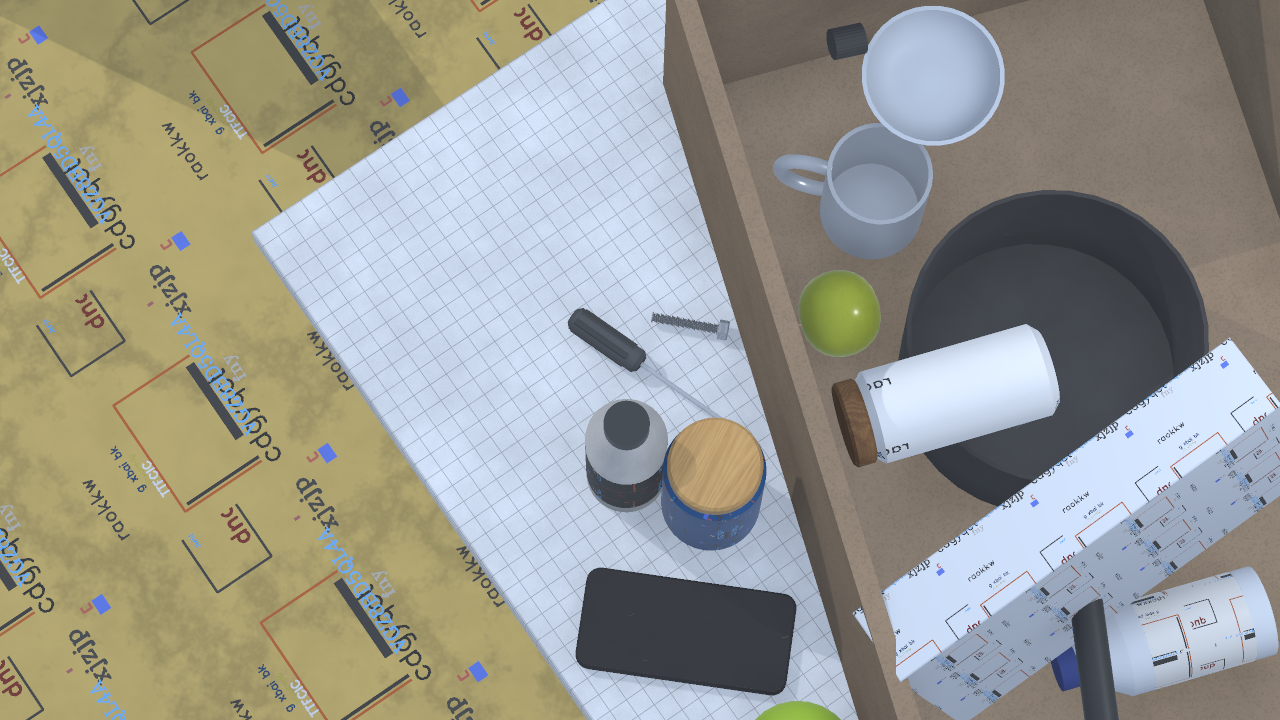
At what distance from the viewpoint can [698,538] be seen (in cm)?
234.8

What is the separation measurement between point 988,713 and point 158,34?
1.434 meters

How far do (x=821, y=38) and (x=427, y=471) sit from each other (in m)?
0.406

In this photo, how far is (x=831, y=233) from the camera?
2.425 m

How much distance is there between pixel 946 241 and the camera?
2322 millimetres

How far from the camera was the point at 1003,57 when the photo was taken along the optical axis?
8.112 ft

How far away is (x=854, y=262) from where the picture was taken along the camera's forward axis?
243.6cm

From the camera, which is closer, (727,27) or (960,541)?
(960,541)

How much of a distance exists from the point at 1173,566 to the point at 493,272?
51.4 centimetres

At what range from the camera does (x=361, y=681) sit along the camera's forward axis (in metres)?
3.315

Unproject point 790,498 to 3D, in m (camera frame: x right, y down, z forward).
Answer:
(0.103, 0.095, 2.398)

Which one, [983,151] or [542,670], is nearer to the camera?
[983,151]

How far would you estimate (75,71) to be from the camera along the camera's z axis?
136.23 inches

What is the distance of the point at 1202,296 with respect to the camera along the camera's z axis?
7.976 feet

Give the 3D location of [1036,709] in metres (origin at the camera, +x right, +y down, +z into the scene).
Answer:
(0.268, 0.236, 2.361)

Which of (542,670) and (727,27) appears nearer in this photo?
(727,27)

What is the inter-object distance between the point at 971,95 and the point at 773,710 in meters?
0.439
